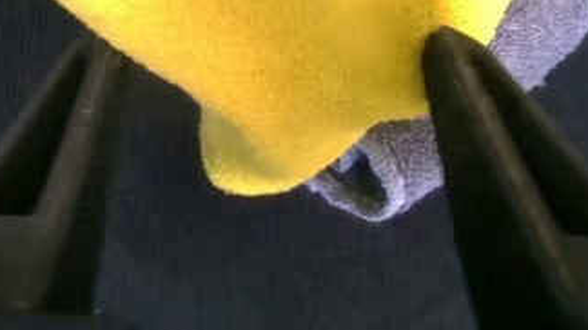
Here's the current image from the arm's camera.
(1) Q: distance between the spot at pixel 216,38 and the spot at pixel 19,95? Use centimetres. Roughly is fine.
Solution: 9cm
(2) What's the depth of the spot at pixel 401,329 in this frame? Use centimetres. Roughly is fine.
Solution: 22cm
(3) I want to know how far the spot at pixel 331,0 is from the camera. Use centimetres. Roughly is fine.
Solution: 11cm
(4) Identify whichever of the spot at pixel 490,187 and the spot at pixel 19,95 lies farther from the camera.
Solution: the spot at pixel 19,95
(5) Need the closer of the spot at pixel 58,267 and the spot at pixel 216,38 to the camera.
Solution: the spot at pixel 58,267
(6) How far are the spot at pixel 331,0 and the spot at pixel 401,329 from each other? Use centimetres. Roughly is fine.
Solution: 15cm
